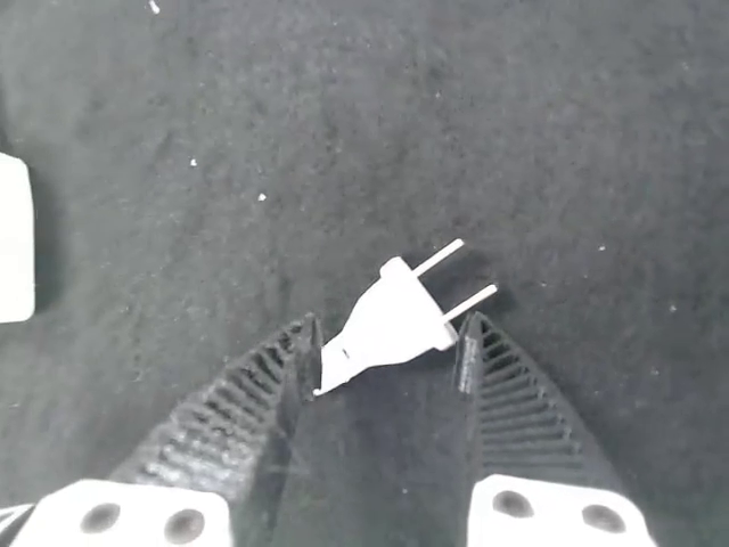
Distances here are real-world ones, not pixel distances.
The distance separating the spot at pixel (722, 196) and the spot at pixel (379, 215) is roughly 3.0 in.
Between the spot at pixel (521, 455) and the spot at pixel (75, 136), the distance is 5.7 in.
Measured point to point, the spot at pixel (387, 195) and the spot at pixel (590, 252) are 1.9 in apart.
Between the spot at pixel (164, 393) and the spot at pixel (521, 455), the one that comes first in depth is the spot at pixel (521, 455).
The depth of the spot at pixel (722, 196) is 4.4 in.
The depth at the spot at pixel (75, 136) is 6.0 in.
